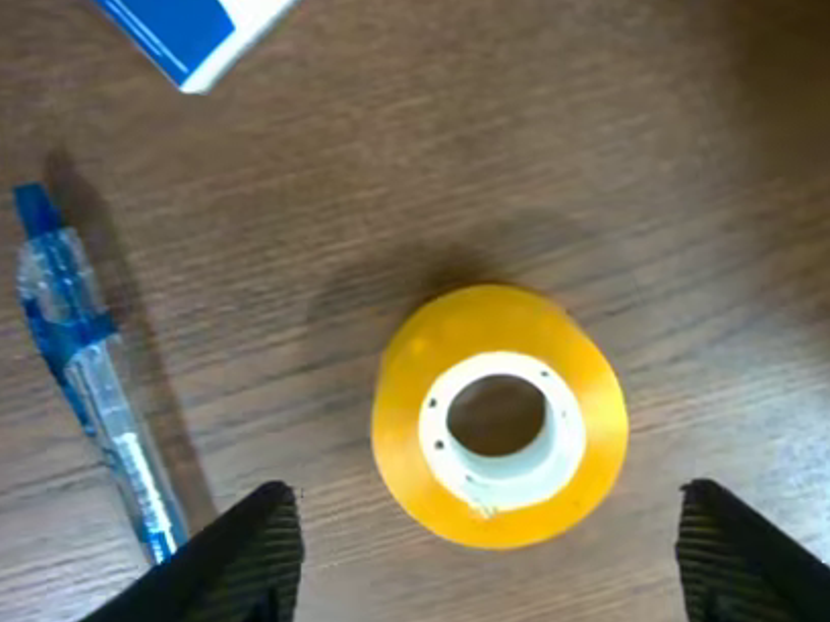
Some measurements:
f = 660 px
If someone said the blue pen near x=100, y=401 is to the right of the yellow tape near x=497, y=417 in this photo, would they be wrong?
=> Yes.
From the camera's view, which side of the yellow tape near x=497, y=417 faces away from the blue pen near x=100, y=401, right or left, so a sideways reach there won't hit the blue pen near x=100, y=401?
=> Right.
